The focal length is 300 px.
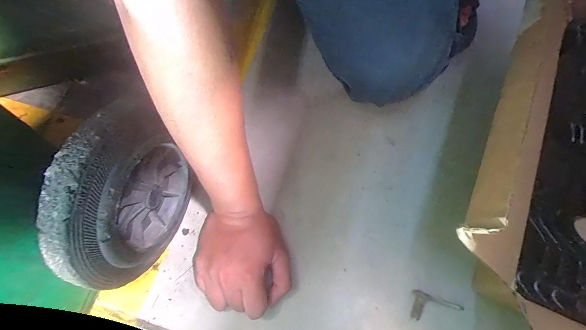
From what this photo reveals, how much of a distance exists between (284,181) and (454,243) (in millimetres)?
221

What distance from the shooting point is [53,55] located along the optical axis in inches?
16.21

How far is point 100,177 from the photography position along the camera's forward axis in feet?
0.743

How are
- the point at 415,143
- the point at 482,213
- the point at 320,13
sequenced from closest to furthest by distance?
1. the point at 482,213
2. the point at 320,13
3. the point at 415,143

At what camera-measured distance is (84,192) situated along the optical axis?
21.7 cm

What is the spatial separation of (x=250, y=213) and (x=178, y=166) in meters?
0.097

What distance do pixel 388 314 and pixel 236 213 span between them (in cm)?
20.5

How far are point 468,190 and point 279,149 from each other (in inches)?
9.90

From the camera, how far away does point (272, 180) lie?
0.396 m

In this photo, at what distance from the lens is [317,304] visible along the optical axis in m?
0.343

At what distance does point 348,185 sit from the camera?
40.4 cm

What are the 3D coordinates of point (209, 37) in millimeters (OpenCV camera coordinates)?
(-56, -85, 200)

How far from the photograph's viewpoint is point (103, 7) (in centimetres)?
44.7

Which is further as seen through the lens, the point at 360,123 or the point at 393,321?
the point at 360,123

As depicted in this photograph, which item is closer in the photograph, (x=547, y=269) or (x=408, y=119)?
(x=547, y=269)

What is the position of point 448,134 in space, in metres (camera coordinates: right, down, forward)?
(0.224, -0.043, 0.432)

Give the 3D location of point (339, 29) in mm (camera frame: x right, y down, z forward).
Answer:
(58, -170, 376)

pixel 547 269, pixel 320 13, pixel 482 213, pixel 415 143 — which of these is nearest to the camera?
pixel 482 213

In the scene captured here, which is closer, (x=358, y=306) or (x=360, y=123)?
(x=358, y=306)

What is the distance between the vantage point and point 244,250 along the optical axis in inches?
12.70

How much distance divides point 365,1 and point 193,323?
0.419m

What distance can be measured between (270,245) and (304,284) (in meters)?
0.066

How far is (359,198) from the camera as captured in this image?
0.398 metres
